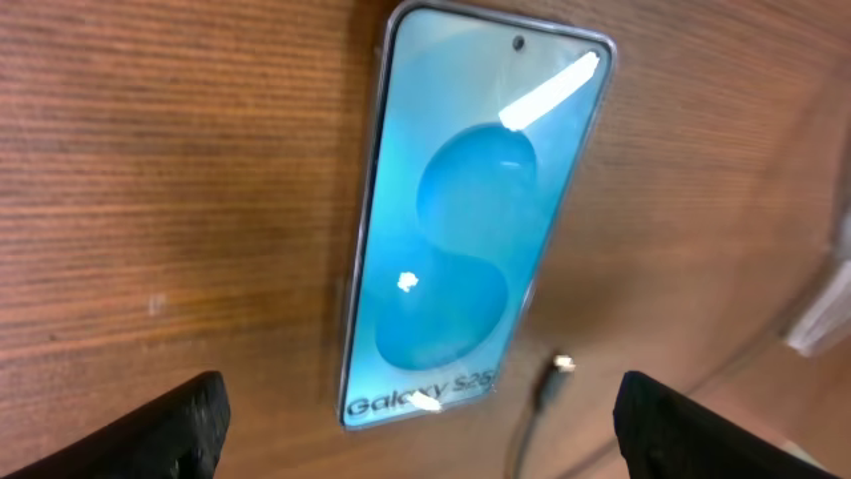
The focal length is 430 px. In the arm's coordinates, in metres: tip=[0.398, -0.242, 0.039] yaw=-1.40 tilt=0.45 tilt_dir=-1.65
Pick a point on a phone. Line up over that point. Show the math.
Phone: pixel (495, 77)
Where the gripper would land: (361, 282)
Offset right in the image ≈ 0.040 m
Offset up in the image ≈ 0.056 m
Image right, in the arm's axes = (cos(yaw), sin(yaw)) = (cos(-1.40), sin(-1.40)) = (0.170, -0.985)
Image up, in the arm's axes = (-sin(yaw), cos(yaw)) = (0.985, 0.170)
Move = offset right * image right + offset up * image up = 0.040 * (0.170, -0.985) + 0.056 * (0.985, 0.170) = (0.062, -0.030) m
Target = tip + move = (0.398, -0.242) + (0.062, -0.030) = (0.460, -0.272) m
Distance to move = sqrt(0.062^2 + (-0.030)^2) = 0.069 m
Lined up to begin with (within 0.02 m)? 0.069 >= 0.02, so no
